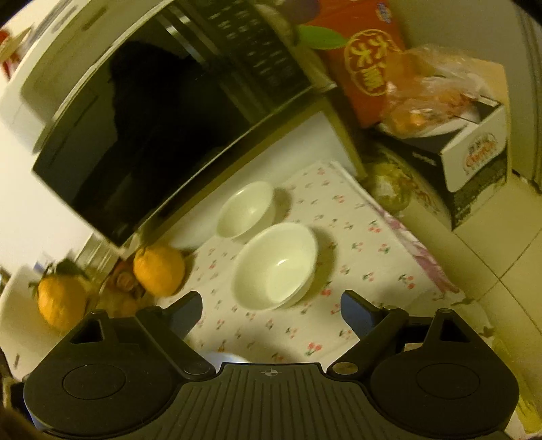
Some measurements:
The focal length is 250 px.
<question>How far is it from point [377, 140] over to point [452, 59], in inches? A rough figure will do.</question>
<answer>11 inches</answer>
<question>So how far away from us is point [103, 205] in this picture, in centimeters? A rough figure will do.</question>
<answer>35 centimeters</answer>
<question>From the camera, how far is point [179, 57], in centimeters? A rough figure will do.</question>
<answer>25 centimeters</answer>
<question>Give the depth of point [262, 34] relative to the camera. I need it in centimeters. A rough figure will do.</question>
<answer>26 centimeters</answer>
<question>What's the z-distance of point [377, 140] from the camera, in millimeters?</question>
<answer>560 millimeters</answer>
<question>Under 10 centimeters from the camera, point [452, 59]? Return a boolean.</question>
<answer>false</answer>
